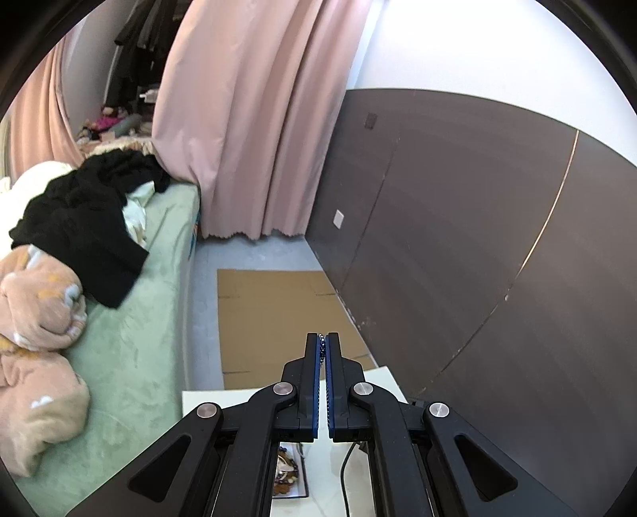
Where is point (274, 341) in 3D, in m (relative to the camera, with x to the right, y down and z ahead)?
(-0.200, 0.284, 1.033)

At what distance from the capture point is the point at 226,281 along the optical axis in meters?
1.256

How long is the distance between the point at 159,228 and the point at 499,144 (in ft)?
3.783

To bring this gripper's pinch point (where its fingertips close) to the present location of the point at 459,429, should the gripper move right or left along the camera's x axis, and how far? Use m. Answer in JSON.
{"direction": "right", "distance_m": 0.041}

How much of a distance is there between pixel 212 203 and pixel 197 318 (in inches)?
26.58

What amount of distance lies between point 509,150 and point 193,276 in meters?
1.478

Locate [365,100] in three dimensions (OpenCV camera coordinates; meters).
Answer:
(0.255, -1.003, 1.109)

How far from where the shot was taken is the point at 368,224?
1.144 m

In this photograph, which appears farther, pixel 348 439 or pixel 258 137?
pixel 258 137

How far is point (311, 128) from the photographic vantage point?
1294mm

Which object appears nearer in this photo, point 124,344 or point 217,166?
point 124,344

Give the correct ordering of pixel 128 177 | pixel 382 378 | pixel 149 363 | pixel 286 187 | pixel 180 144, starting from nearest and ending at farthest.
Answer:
pixel 149 363 → pixel 382 378 → pixel 128 177 → pixel 180 144 → pixel 286 187

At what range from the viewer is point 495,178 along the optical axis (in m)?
0.546

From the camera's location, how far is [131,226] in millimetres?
510

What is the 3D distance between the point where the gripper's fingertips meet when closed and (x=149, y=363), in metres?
0.421

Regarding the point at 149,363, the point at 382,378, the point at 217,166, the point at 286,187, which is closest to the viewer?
the point at 149,363

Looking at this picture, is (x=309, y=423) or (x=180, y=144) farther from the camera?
(x=180, y=144)

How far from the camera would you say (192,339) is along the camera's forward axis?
35.68 inches

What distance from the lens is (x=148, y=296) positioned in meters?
0.490

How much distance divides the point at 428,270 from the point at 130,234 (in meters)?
0.955

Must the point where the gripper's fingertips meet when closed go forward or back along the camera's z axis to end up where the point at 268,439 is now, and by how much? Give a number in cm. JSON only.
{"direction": "back", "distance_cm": 7.6}

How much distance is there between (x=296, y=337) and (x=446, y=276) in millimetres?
688

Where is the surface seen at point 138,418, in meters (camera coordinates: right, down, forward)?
(-0.300, 0.234, 0.268)

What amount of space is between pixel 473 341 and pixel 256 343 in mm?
838

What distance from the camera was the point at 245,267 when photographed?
1.389 metres

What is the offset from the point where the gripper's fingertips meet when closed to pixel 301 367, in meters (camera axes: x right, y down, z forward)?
(-0.007, 0.001, -0.039)

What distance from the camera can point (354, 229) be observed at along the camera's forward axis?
4.109ft
